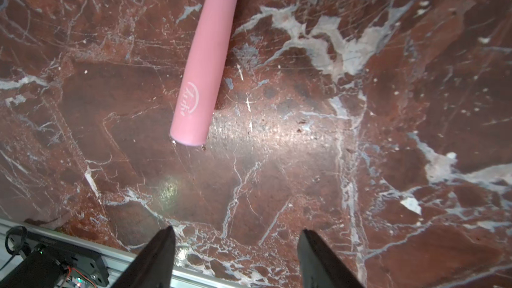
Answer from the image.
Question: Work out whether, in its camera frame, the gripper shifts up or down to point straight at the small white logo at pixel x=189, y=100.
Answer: up

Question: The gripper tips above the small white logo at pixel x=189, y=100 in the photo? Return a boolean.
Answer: false

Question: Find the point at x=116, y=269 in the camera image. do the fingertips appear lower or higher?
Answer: higher

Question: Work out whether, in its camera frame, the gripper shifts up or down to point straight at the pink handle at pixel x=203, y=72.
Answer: up

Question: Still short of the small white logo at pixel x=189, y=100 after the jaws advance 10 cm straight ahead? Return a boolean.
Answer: false

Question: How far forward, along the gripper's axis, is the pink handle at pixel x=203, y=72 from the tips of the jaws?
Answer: roughly 6.1 cm

